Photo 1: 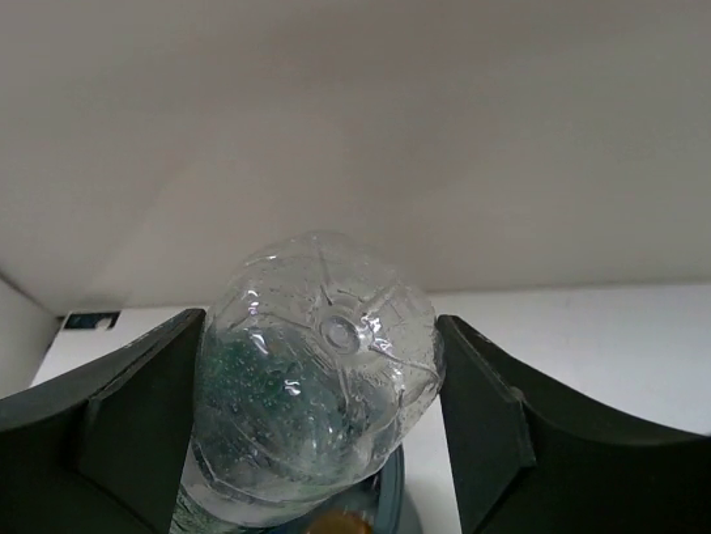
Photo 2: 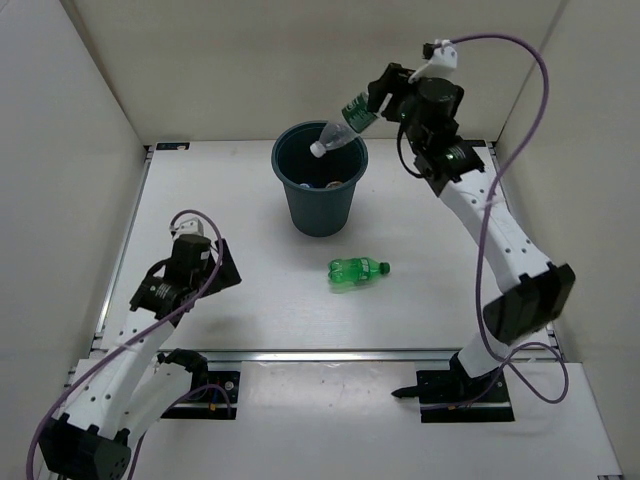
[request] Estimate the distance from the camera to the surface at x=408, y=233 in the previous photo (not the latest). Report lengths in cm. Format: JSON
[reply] {"value_cm": 57.0}
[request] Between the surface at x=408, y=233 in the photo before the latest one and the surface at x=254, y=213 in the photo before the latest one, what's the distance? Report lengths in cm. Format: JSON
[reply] {"value_cm": 17.4}
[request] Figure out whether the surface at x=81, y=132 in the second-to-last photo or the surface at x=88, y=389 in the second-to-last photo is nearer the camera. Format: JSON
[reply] {"value": "surface at x=88, y=389 in the second-to-last photo"}
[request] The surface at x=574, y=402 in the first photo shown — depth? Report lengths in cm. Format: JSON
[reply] {"value_cm": 8.6}
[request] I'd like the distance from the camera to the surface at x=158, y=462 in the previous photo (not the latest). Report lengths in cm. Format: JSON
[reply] {"value_cm": 11.1}
